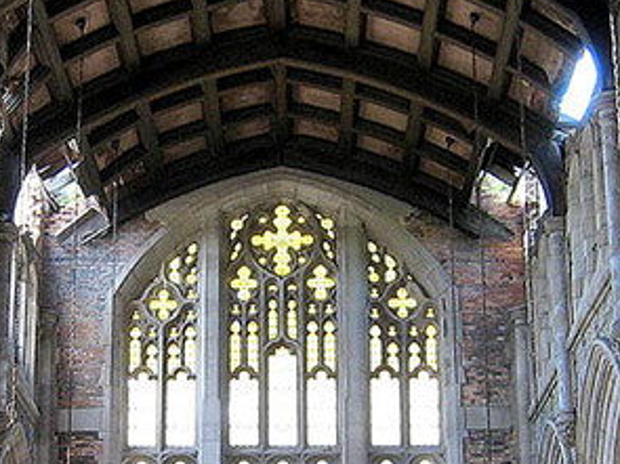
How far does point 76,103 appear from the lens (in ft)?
87.6

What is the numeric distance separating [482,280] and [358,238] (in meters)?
2.14

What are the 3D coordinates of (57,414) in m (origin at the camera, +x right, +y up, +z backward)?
(-3.99, -2.89, -29.31)

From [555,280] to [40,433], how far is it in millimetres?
8440

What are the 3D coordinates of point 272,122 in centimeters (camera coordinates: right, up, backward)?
(-61, 177, -2996)

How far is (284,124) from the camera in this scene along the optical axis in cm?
2996

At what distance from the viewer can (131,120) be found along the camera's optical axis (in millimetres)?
28058

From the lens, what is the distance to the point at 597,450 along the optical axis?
2355 centimetres

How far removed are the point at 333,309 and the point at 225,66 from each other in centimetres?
521

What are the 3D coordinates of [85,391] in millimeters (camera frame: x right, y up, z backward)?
(-3593, -2552, -29585)

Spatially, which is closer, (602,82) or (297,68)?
(602,82)

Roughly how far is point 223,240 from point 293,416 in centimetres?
312

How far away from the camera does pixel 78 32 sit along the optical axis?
83.7ft

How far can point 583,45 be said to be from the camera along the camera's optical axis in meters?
22.5

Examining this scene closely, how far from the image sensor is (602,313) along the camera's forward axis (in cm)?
2239

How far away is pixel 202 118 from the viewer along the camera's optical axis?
29.5m

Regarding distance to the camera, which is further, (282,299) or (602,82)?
(282,299)

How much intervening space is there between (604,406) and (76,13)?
866 cm

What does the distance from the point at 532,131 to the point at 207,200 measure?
21.0 feet

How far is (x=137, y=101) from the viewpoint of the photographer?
87.8 feet

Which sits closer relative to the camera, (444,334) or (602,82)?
(602,82)
